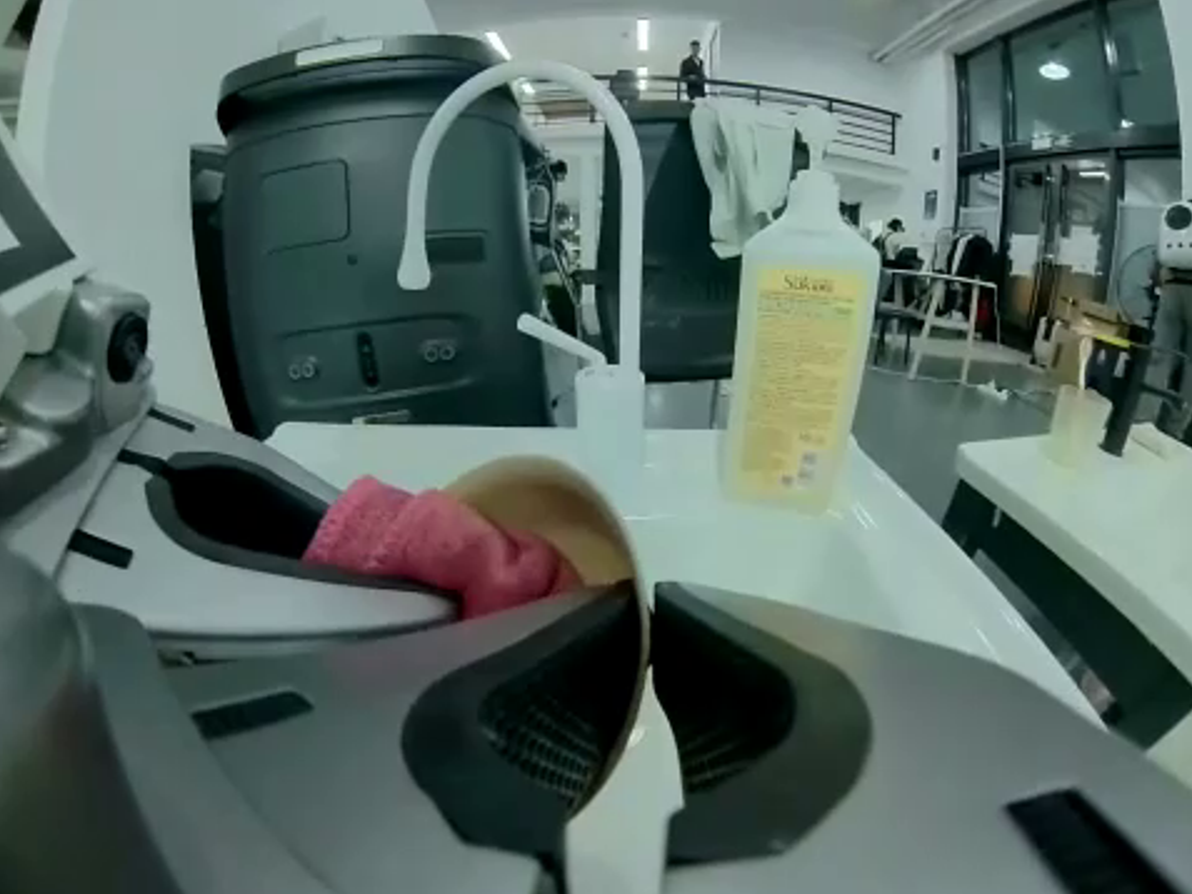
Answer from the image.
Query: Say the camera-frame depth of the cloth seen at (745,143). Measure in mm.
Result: The cloth seen at (745,143) has a depth from the camera of 599 mm.
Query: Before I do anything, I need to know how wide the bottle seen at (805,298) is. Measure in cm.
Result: The real-world width of the bottle seen at (805,298) is close to 9.1 cm.
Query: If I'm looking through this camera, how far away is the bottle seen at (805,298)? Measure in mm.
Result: In camera coordinates, the bottle seen at (805,298) has a depth of 242 mm.
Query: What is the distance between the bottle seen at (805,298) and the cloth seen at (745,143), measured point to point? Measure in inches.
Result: The estimated distance from the cloth seen at (745,143) to the bottle seen at (805,298) is 21.1 in.
